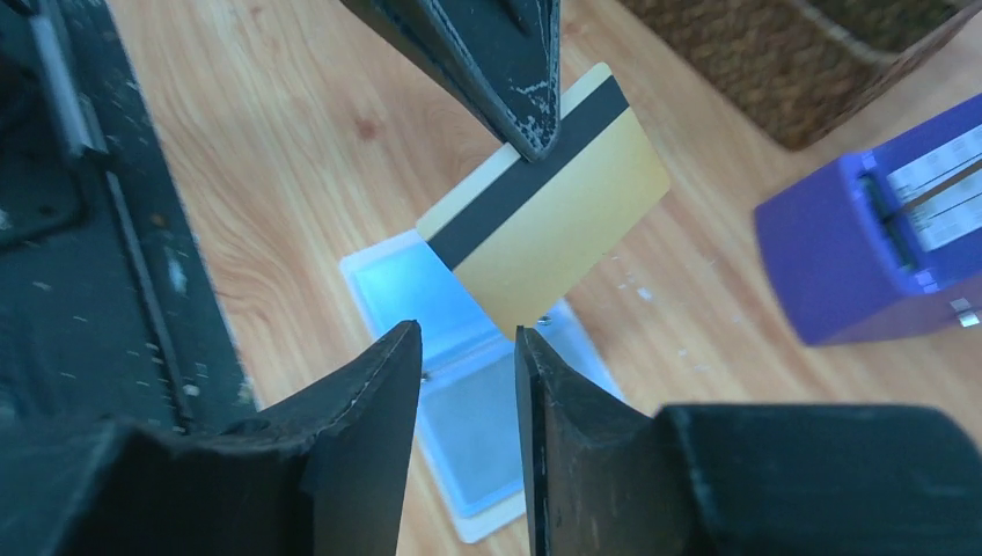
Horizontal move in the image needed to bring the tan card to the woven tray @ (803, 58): right.
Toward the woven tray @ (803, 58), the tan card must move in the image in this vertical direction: up.
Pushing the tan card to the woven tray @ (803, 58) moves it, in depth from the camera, farther
